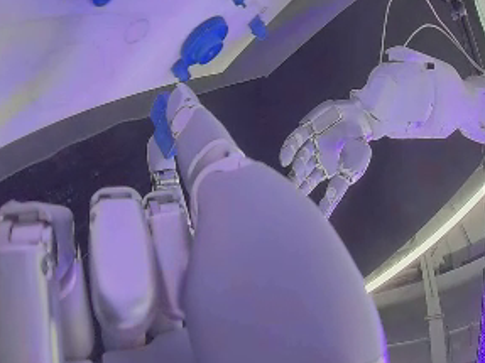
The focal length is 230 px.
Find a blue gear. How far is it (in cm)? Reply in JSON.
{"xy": [203, 41], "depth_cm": 22.3}
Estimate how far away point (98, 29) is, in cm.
12.9
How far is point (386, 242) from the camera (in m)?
1.069
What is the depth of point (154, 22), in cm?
16.6
